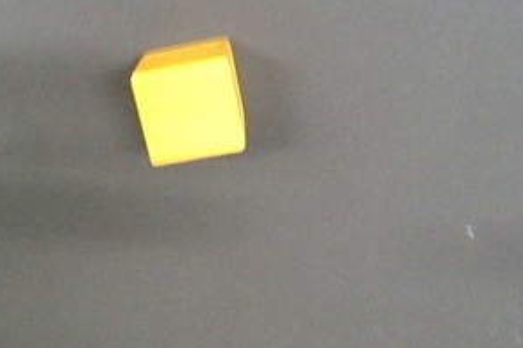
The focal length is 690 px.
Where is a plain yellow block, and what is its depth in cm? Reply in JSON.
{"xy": [184, 86], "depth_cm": 34.1}
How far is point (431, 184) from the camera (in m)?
0.41
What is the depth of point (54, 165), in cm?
41.5
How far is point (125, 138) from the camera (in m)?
0.41
